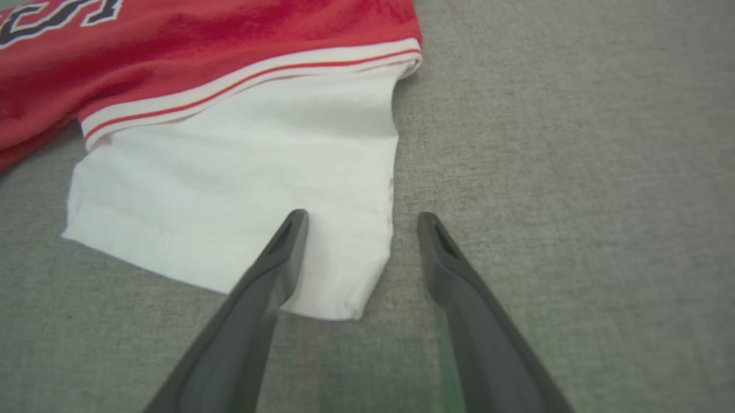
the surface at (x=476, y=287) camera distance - 75 mm
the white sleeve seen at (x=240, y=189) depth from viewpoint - 111 mm
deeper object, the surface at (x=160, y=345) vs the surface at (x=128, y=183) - the surface at (x=128, y=183)
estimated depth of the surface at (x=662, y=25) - 132 mm
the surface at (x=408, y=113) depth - 120 mm
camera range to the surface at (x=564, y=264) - 90 mm
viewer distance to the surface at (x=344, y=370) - 84 mm
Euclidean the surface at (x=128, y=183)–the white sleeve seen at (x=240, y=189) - 49 mm
